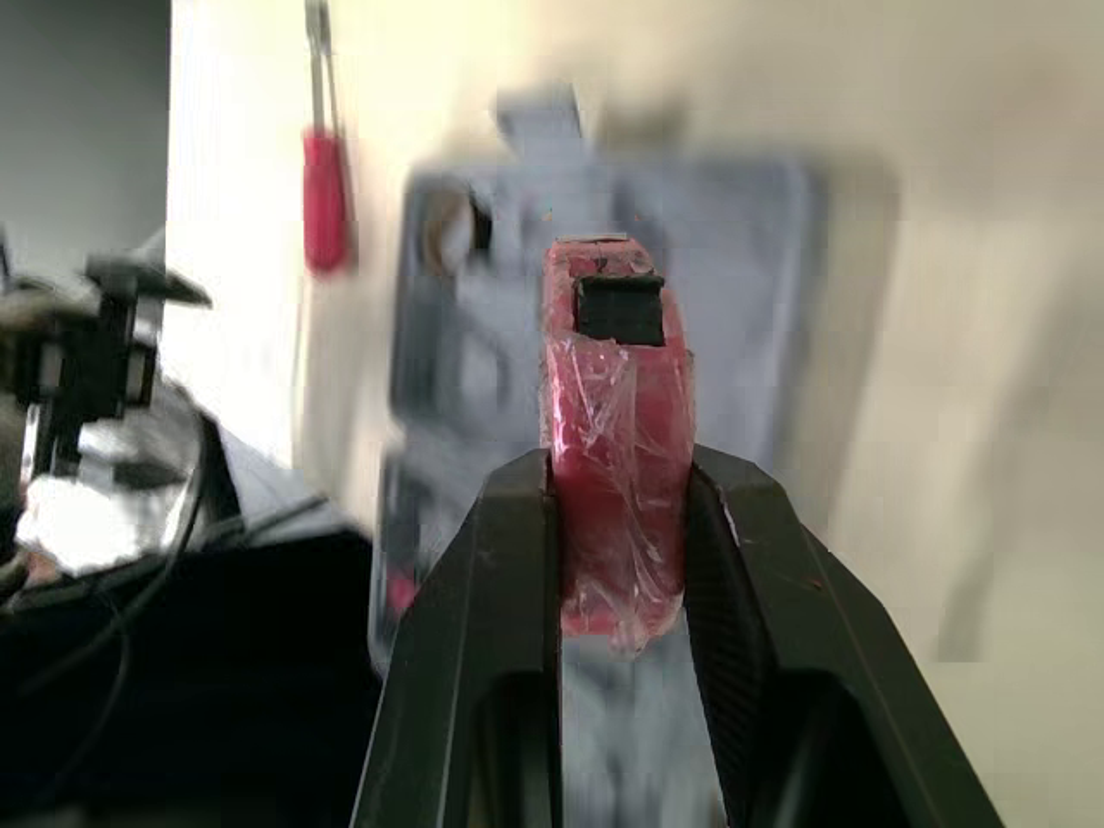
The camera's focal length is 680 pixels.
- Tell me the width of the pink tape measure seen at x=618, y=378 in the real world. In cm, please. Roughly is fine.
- 2 centimeters
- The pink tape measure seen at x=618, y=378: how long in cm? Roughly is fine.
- 6 centimeters
